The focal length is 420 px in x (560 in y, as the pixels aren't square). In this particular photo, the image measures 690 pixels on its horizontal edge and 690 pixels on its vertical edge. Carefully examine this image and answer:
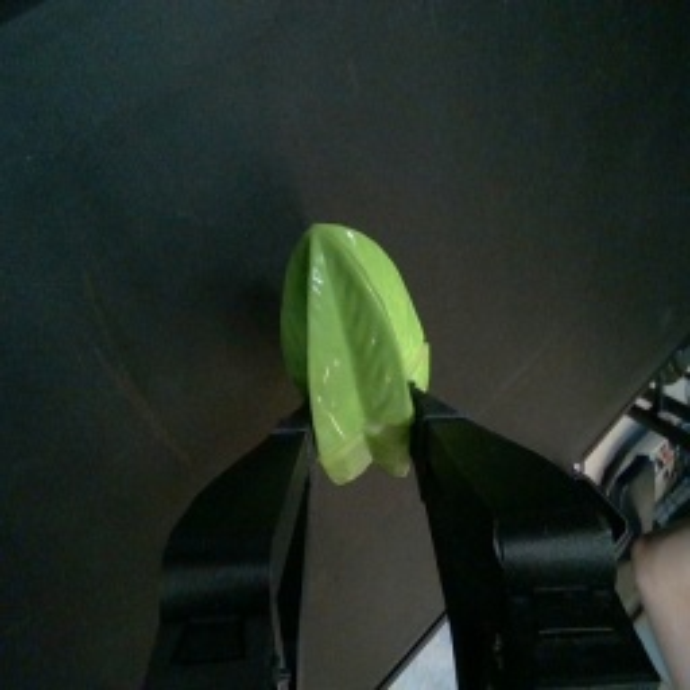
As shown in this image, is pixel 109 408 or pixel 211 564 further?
pixel 109 408

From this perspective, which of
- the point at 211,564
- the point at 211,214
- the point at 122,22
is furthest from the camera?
the point at 211,214

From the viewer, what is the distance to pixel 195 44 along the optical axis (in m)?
0.135

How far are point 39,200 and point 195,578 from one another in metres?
0.110

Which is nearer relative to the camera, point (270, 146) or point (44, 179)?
point (44, 179)

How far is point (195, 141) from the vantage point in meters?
0.143

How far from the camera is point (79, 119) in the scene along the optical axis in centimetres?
12.7

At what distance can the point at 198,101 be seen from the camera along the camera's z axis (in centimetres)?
14.0

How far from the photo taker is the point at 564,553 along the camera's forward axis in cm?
7.2

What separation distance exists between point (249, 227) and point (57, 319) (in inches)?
2.69

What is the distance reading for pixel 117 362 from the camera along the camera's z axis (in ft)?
0.498

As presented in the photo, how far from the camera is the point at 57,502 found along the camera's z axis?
15.6 cm

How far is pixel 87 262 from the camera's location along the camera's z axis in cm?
13.9

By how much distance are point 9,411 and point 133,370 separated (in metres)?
0.039

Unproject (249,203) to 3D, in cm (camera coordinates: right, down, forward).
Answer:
(-3.6, -4.0, 15.7)

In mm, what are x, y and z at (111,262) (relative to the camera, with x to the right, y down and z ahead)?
(-79, -22, 142)

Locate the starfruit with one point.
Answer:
[351,346]
